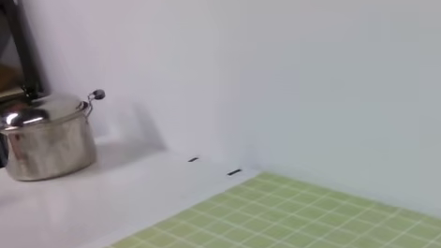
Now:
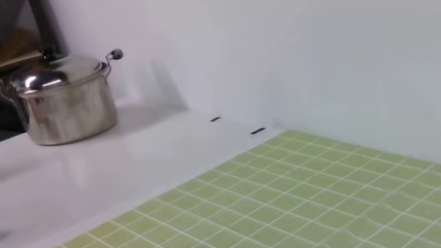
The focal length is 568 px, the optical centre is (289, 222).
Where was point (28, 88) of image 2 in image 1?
[9, 125]
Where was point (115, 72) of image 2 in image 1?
[96, 111]
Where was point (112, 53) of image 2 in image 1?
[94, 93]
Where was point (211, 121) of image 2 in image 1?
[189, 161]
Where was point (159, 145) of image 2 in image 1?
[137, 183]
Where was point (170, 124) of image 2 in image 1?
[149, 163]
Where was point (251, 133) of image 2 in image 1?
[228, 174]
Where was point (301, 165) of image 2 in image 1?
[275, 206]
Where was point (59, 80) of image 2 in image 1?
[40, 118]
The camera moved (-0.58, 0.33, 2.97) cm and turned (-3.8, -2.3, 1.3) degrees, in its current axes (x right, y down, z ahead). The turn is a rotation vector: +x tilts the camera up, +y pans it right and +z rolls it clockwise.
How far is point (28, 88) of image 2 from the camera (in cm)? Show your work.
Same point in image 1: (9, 125)
Lens distortion: small
Corrected for the turn = (9, 125) rotated by (3.8, 2.3, -1.3) degrees = (31, 94)
Shift in y = 94 − 88 = 6 px, too small to triangulate
Depth ≈ 115.7 cm
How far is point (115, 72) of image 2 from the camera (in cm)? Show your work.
Same point in image 1: (96, 111)
Lens distortion: small
Corrected for the turn = (96, 111) rotated by (3.8, 2.3, -1.3) degrees = (116, 77)
Shift in y = 77 − 72 = 5 px, too small to triangulate
Depth ≈ 143.8 cm
